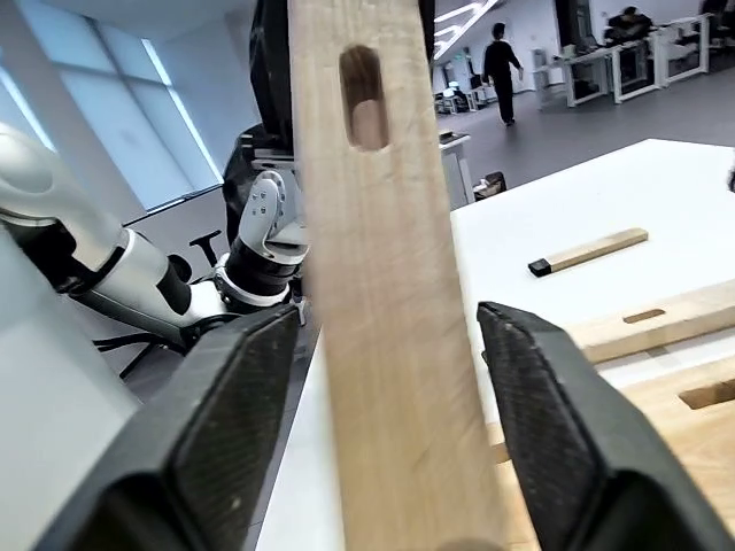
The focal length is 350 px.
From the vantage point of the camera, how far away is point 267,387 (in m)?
0.081

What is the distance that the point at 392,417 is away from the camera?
0.084 meters

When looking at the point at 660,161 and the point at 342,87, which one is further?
the point at 660,161

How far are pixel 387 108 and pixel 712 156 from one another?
689 mm

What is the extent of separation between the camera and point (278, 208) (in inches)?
11.79

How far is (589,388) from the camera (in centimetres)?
6.0

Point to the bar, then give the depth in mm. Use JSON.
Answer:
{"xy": [587, 250], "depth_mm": 414}

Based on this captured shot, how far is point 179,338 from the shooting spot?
36.4cm

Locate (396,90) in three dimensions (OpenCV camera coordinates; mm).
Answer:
(6, -55, 95)

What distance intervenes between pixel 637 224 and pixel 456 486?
1.641 feet

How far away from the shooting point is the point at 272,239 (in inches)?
12.79

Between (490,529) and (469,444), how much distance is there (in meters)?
0.018

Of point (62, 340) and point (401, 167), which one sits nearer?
point (401, 167)

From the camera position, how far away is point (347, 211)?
0.299 feet

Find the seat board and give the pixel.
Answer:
(677, 401)

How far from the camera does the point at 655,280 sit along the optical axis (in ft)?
1.133

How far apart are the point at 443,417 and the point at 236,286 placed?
33.7cm

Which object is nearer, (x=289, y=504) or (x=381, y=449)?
(x=381, y=449)

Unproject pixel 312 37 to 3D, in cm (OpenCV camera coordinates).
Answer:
(-1.7, -7.0, 9.6)
